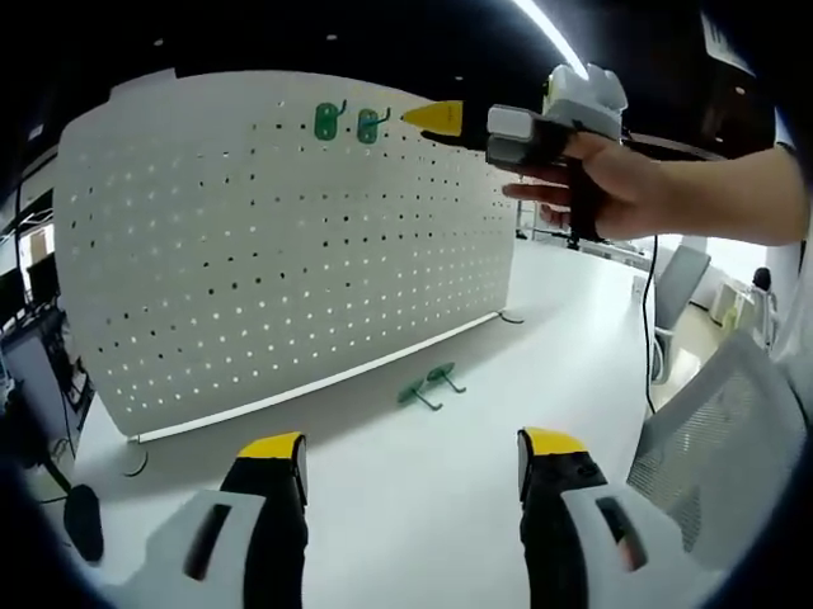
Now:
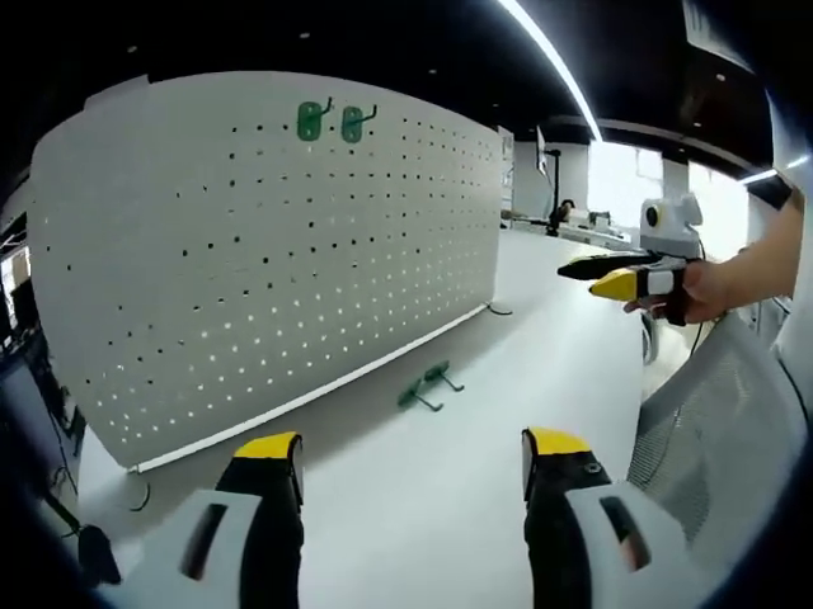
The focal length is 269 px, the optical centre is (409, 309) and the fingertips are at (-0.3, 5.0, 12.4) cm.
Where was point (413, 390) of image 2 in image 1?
[414, 388]
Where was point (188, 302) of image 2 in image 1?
[200, 285]
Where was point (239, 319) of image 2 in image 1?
[250, 304]
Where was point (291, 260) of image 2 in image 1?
[303, 253]
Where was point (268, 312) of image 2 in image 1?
[279, 301]
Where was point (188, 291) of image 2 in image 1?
[201, 275]
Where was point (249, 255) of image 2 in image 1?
[263, 245]
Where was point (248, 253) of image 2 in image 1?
[262, 243]
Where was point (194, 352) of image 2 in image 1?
[205, 331]
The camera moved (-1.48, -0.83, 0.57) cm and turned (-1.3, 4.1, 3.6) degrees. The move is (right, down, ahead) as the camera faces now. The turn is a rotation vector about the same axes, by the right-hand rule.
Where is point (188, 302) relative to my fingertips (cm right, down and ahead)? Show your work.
Match in image 1: (200, 285)
Lens distortion: too large to triangulate
Depth ≈ 18.0 cm
Right of the camera ≈ -19.7 cm
Down from the camera ≈ -0.6 cm
From the fingertips = (right, down, depth) − fingertips = (-19.7, -0.6, 18.0) − (-0.3, 5.0, 12.4) = (-19.4, -5.6, 5.6) cm
Would closing now pinch that exact spot? no
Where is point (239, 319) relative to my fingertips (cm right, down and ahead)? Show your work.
Match in image 1: (250, 304)
Lens distortion: too large to triangulate
Depth ≈ 22.2 cm
Right of the camera ≈ -16.4 cm
Down from the camera ≈ 0.9 cm
From the fingertips = (right, down, depth) − fingertips = (-16.4, 0.9, 22.2) − (-0.3, 5.0, 12.4) = (-16.1, -4.1, 9.8) cm
Would closing now pinch that exact spot? no
